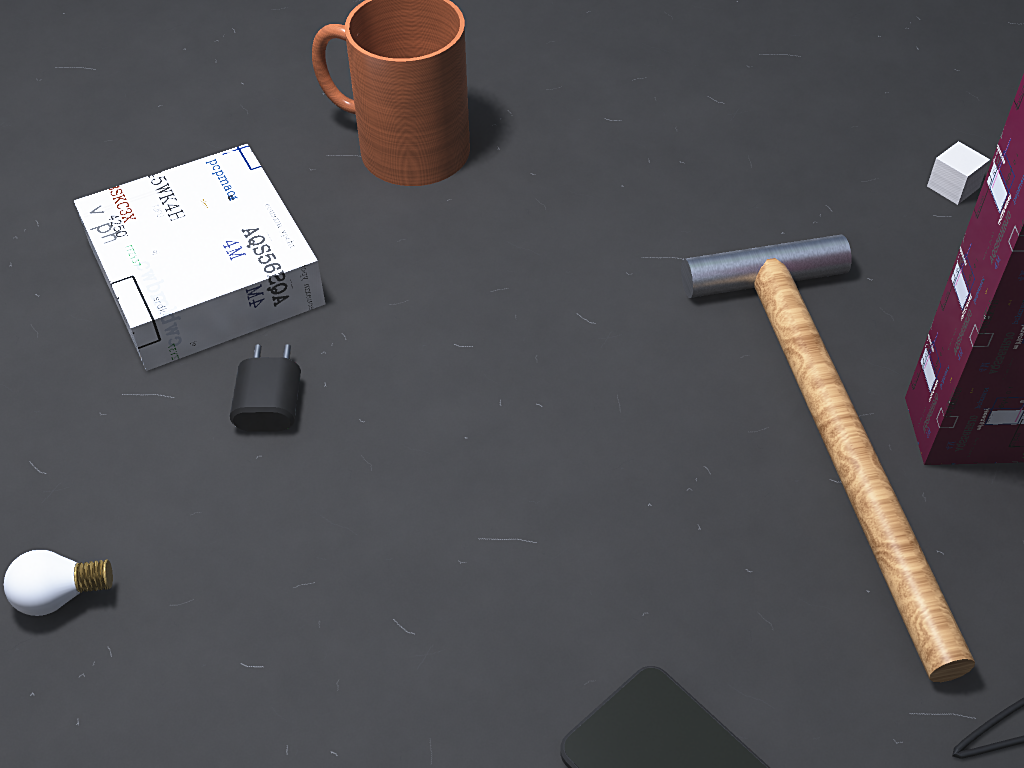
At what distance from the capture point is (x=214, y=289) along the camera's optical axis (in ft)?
2.66

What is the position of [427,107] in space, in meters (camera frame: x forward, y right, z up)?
(0.882, -0.058, 0.191)

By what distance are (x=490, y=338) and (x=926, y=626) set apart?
32.5 cm

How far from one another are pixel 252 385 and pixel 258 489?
66 millimetres

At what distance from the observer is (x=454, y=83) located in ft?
2.90

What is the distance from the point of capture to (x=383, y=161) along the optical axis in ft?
3.03

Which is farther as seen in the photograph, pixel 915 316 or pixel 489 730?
pixel 915 316

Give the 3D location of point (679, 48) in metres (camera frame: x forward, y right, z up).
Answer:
(1.035, 0.136, 0.272)

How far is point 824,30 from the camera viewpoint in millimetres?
1049

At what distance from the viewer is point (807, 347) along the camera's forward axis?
31.45 inches

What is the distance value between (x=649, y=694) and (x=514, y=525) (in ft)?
0.43

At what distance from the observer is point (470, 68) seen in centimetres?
102.1

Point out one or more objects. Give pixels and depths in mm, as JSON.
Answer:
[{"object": "bulb", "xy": [52, 581], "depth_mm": 692}, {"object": "mug", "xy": [404, 93], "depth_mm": 869}]

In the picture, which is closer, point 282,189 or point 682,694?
point 682,694

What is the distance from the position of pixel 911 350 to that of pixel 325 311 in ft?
1.27

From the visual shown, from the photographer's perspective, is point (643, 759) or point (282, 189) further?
point (282, 189)

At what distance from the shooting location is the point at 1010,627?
0.70m

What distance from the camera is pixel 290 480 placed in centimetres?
76.9
